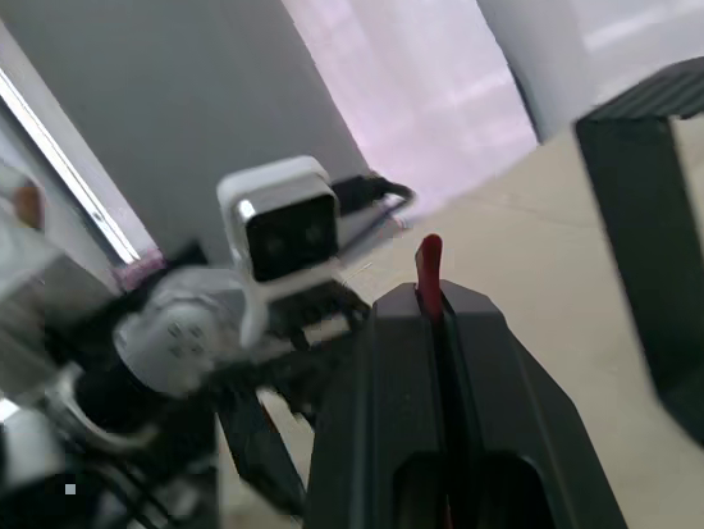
Operator: Depth ordering question: the surface at (659, 118) in front of the surface at (318, 209) relative to the camera? Yes or no?
Robot: yes
Operator: Depth ordering question: the surface at (284, 220) in front of the surface at (649, 386) relative to the camera? Yes or no?
Robot: yes
Operator: The surface at (649, 386) from the surface at (647, 150), distance, in centimeters?
Robot: 13.4
Operator: Can you estimate how far the surface at (318, 209) is from the surface at (659, 118), in centimeters?
Robot: 13.1
